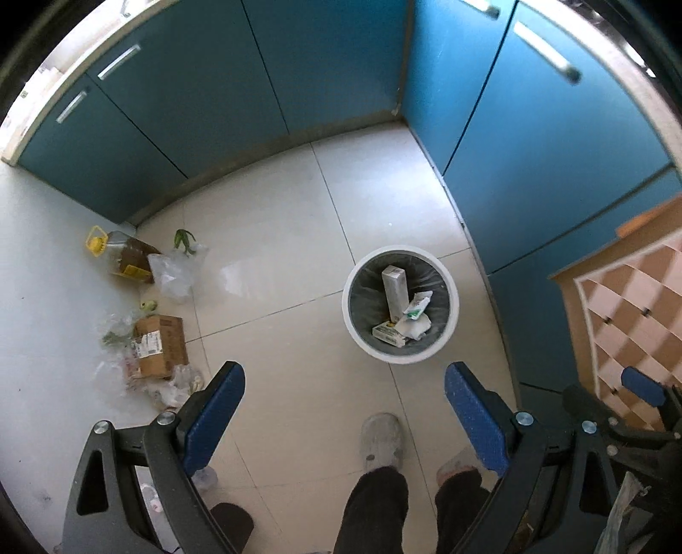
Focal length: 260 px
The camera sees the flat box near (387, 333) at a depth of 66.0 centimetres.
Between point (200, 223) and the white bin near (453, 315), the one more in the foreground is the white bin near (453, 315).
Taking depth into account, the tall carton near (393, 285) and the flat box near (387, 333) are 13.7 centimetres apart.
